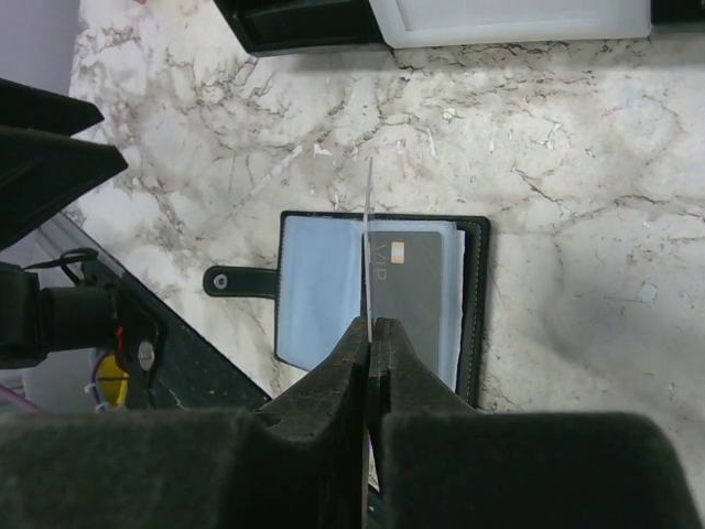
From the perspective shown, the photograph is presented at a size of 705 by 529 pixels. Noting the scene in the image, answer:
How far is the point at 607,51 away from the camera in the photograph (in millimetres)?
192

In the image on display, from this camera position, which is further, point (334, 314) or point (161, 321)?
point (161, 321)

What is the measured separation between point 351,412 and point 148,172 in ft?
1.524

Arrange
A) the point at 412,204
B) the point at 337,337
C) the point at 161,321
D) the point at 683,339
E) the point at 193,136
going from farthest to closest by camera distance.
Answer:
the point at 161,321 > the point at 193,136 > the point at 337,337 > the point at 412,204 > the point at 683,339

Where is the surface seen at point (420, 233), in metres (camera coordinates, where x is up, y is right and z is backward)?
(0.016, 0.035, -0.241)

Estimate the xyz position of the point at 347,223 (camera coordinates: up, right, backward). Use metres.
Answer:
(0.024, -0.002, -0.285)

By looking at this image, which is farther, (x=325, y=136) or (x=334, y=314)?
(x=325, y=136)

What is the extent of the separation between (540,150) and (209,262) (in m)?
0.284

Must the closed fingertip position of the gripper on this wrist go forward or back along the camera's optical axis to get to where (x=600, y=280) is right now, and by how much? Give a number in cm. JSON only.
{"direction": "forward", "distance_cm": 4.4}

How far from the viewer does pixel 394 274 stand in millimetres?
253

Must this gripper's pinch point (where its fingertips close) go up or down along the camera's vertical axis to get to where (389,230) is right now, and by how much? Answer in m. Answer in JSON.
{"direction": "up", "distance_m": 0.037}

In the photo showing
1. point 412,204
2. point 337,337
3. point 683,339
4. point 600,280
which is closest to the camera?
point 683,339

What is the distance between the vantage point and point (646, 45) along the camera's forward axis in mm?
181

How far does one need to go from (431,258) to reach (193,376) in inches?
10.73

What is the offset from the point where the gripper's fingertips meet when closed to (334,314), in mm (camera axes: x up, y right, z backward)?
(-11, -18, -141)

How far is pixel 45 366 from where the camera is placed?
0.620 metres

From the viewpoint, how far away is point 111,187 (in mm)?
543

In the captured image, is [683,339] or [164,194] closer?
[683,339]

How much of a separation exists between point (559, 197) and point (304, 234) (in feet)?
0.532

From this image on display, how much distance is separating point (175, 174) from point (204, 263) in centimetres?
9.5

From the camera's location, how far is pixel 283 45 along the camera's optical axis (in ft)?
0.943

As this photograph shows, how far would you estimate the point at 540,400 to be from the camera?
211mm

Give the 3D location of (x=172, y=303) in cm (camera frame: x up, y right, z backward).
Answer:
(-3.6, -16.2, -44.9)

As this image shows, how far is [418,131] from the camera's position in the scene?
0.260 metres

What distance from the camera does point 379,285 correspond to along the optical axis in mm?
260

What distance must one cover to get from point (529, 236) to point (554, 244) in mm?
13

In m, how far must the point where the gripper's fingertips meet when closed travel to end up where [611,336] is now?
0.109
